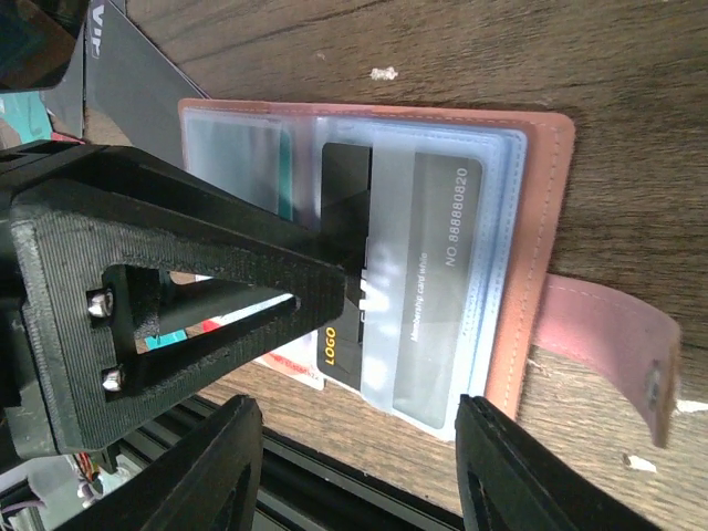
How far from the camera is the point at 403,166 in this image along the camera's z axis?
0.410ft

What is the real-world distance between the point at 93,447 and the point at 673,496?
150 mm

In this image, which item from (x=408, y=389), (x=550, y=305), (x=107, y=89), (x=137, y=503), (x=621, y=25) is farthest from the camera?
(x=107, y=89)

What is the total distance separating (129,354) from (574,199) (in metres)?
0.12

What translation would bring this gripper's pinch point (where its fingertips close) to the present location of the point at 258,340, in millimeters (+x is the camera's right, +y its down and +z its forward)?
(-28, -13, 26)

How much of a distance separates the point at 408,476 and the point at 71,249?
0.473ft

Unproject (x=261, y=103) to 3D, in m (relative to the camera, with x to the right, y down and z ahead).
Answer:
(-0.034, -0.061, 0.163)

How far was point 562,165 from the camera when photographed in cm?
10.6

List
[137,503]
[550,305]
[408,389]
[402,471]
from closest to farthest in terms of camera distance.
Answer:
1. [137,503]
2. [550,305]
3. [408,389]
4. [402,471]

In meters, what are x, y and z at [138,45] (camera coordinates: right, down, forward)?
(-0.100, -0.103, 0.200)

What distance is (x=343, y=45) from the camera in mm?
136

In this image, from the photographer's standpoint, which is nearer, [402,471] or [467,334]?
[467,334]

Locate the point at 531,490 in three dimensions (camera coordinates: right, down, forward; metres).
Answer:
(0.025, 0.031, 0.060)

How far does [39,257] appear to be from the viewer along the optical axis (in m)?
0.09

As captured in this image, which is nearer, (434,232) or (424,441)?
(434,232)

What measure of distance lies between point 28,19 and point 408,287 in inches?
4.54

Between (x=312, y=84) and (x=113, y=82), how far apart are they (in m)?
0.14

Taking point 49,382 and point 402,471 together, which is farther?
point 402,471

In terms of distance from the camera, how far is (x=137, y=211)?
0.10m

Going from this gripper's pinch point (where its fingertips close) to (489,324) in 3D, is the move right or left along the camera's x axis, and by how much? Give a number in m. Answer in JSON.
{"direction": "right", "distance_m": 0.037}

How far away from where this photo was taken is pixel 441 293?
127mm

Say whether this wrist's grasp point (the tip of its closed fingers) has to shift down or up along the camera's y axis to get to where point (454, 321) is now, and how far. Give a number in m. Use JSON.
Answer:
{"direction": "up", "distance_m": 0.018}

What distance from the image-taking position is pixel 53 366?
9.6 cm

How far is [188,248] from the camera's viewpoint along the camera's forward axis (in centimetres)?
10.1

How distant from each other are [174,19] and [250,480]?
0.18 m

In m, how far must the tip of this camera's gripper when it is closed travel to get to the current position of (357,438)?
0.10

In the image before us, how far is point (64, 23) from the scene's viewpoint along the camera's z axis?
10.8 cm
